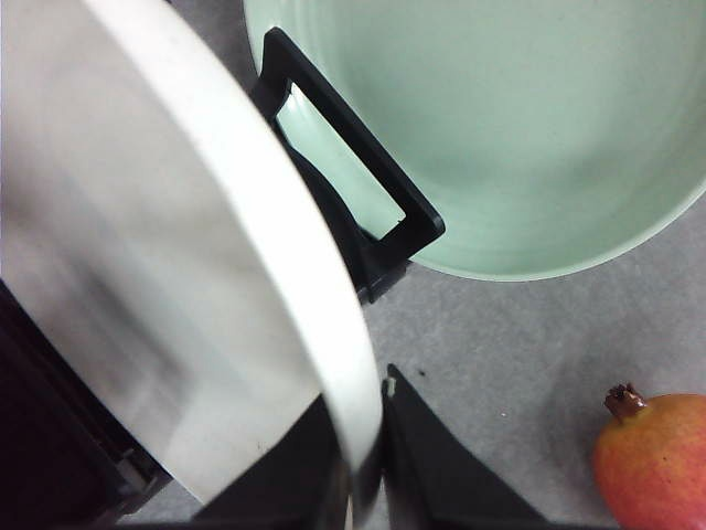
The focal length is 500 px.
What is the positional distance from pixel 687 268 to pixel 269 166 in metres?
0.32

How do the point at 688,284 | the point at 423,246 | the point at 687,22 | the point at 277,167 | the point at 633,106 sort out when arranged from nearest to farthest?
1. the point at 277,167
2. the point at 687,22
3. the point at 633,106
4. the point at 423,246
5. the point at 688,284

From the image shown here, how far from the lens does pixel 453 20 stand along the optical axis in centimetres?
20.4

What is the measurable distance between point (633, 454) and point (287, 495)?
0.22m

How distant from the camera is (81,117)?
0.408 ft

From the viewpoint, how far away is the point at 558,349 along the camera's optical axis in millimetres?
287

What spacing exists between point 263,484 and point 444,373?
206mm

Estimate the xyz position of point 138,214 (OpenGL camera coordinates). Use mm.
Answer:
(-64, 14, -140)

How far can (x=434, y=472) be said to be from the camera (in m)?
0.08

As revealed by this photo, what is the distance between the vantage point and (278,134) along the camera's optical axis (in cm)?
25.1

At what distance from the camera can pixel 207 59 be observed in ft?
0.23

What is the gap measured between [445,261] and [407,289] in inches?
1.65

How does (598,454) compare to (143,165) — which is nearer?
(143,165)

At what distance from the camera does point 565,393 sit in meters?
0.28

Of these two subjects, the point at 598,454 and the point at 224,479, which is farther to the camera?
the point at 598,454

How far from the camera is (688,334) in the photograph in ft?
1.00

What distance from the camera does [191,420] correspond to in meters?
0.18

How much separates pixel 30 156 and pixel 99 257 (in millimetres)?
38

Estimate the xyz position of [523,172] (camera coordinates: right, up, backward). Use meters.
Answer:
(0.067, 0.039, -0.214)

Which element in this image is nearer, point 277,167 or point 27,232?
point 277,167

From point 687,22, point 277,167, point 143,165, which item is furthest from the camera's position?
point 687,22

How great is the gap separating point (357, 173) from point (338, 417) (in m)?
0.18

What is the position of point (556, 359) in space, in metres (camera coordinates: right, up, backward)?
(0.108, -0.054, -0.286)
